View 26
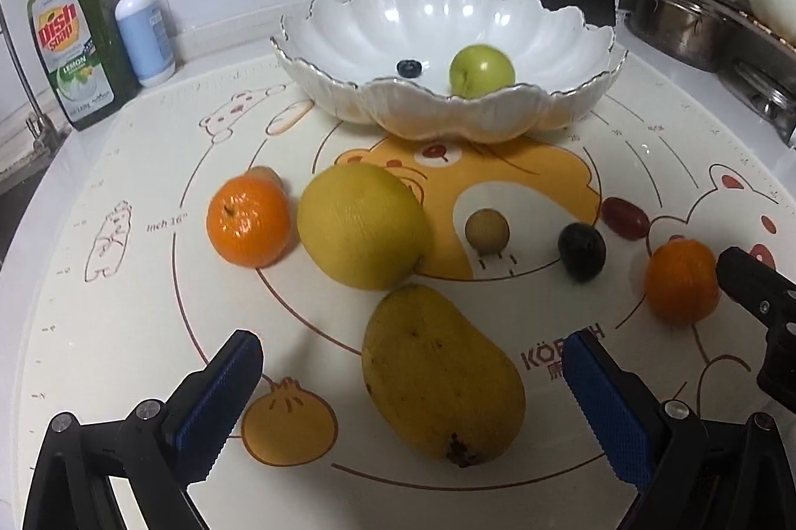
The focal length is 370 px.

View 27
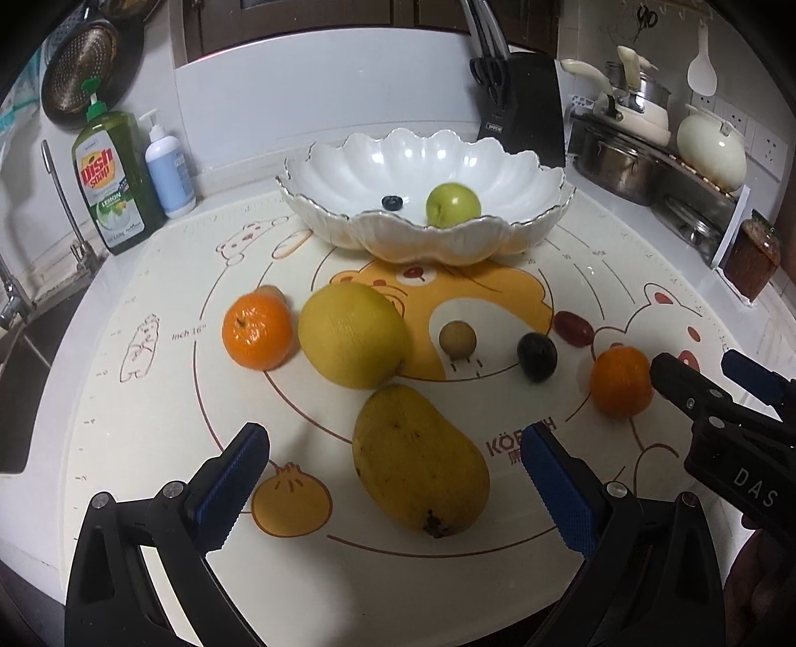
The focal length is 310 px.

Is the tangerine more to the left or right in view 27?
right
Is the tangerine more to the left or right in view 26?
right
